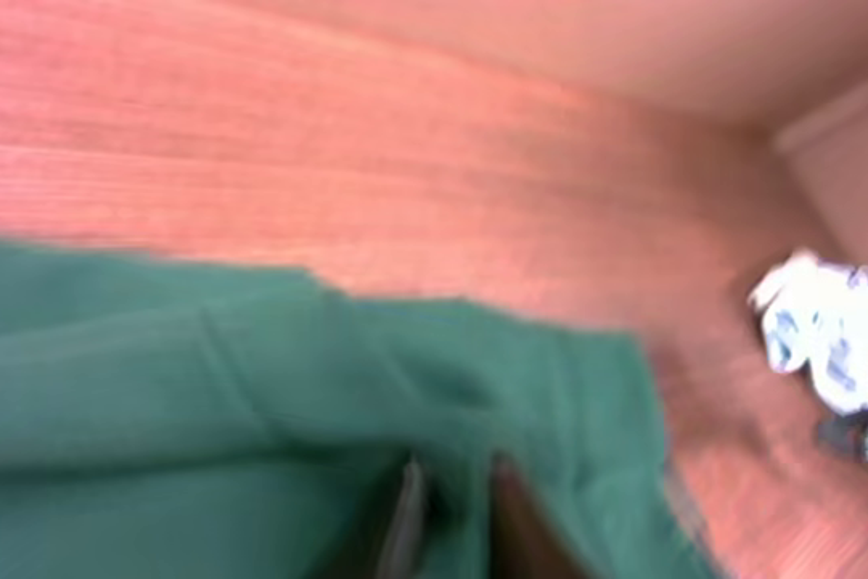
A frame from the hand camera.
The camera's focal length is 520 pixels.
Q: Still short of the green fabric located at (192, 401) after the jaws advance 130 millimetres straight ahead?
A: no
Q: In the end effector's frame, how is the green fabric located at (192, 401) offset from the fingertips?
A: left 81 millimetres, then down 28 millimetres, then forward 57 millimetres
